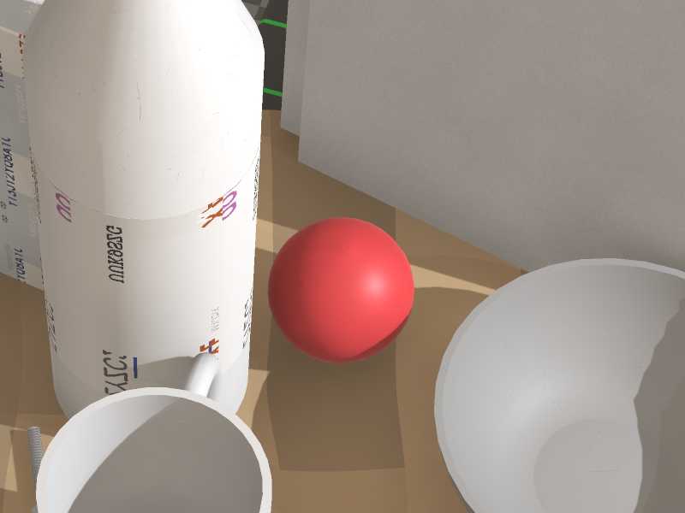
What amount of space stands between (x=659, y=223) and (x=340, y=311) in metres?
0.13

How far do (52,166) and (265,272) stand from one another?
7.51 inches

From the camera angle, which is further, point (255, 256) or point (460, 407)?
point (255, 256)

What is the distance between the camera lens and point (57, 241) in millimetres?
663

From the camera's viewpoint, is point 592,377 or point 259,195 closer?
point 592,377

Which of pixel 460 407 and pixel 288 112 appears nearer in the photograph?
pixel 460 407

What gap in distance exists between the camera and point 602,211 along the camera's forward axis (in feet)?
2.51

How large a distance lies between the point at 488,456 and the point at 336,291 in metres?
0.09

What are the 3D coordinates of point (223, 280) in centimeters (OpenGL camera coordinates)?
(-4.1, -0.8, -67.9)

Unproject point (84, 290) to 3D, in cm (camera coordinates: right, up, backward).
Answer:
(-8.8, -1.1, -67.3)

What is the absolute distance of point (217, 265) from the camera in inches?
26.33

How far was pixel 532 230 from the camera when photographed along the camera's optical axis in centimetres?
79.5

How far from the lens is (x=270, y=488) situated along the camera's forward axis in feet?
2.09

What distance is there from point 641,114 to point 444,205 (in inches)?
4.79

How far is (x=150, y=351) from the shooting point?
69.4cm

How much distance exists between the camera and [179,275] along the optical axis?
66.1 centimetres

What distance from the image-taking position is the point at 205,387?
67.5cm
